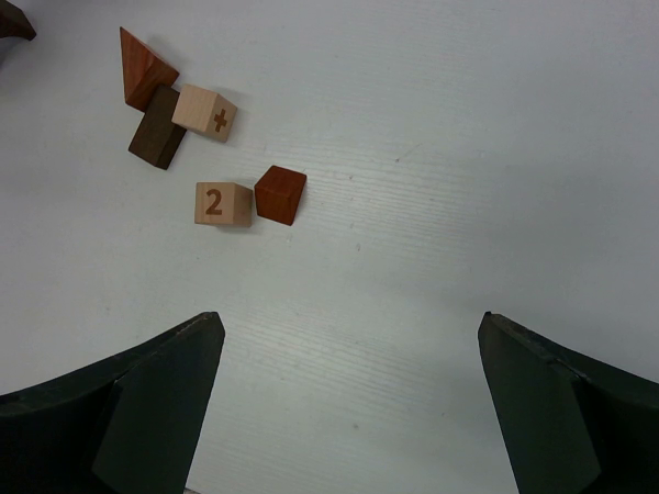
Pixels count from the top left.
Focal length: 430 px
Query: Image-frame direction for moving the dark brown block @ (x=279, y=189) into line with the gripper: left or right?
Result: right
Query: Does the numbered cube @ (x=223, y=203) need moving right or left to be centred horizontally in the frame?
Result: right
